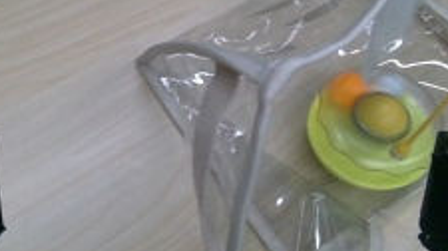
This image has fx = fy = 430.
Hey, how wide's the orange ball located at 345,86?
Edge to edge, the orange ball located at 345,86 spans 2.9 centimetres.

Along the viewing direction, how far away is the orange ball located at 345,86?
Measured from the camera, the orange ball located at 345,86 is 30.6 centimetres away.

